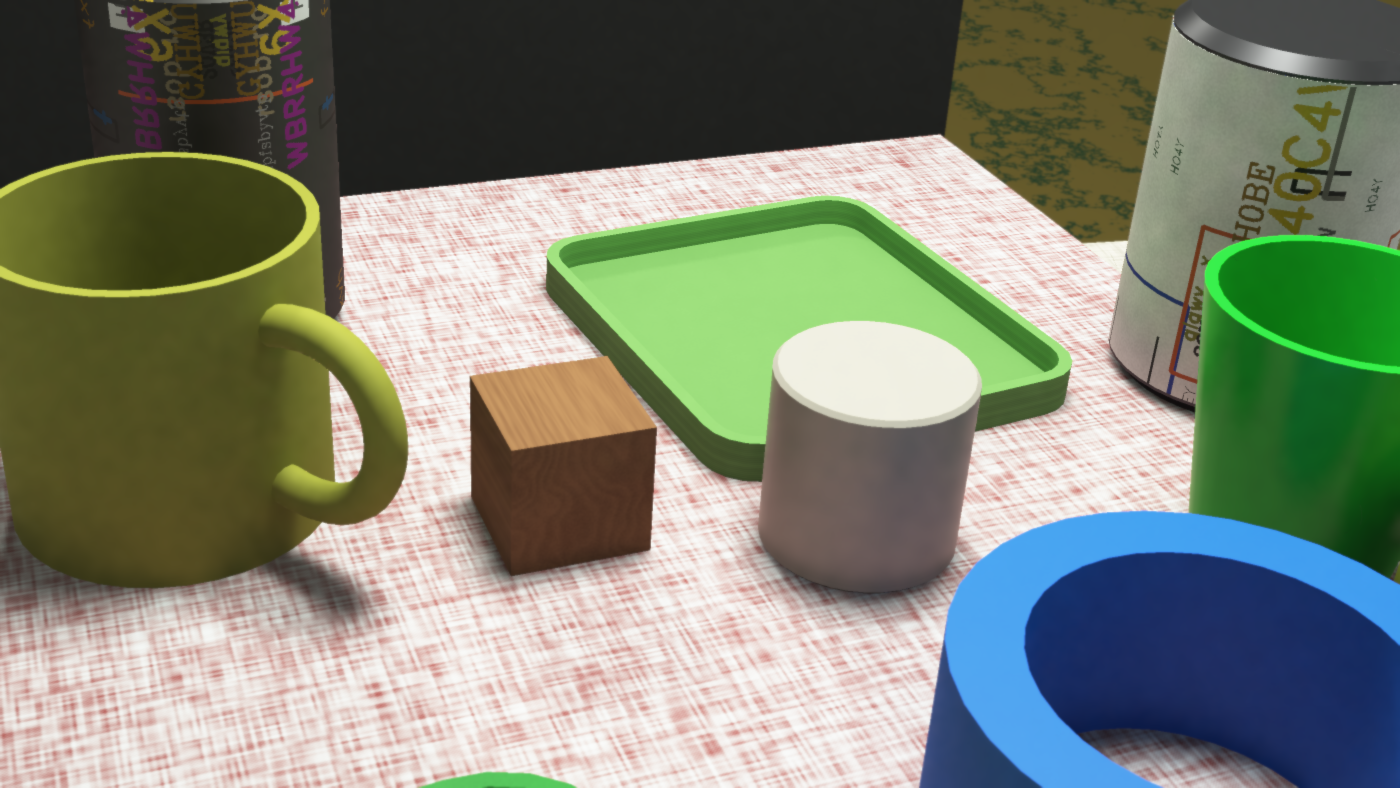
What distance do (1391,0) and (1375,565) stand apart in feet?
13.129

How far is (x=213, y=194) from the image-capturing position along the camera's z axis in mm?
434

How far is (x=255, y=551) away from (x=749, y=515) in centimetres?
12.4

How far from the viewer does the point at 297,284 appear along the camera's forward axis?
392 millimetres

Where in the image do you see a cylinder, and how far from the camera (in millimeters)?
(867,455), 397 millimeters

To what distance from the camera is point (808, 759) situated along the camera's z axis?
0.366 meters

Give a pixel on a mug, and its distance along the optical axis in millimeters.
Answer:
(177, 377), 378 millimeters

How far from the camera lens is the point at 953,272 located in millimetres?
547

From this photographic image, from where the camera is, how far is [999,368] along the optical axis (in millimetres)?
513

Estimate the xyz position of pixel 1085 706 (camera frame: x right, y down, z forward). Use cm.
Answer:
(8.4, 6.8, 37.5)

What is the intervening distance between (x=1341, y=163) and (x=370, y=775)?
0.958 feet

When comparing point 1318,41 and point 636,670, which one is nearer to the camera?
point 636,670

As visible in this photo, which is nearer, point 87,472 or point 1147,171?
point 87,472

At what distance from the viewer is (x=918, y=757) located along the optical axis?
369mm

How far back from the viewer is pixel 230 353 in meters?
0.382

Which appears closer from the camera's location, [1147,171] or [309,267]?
[309,267]

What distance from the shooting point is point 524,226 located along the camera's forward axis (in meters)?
0.586

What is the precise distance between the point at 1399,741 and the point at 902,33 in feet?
1.871

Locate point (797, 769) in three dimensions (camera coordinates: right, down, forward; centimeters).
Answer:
(2.1, 7.9, 36.4)
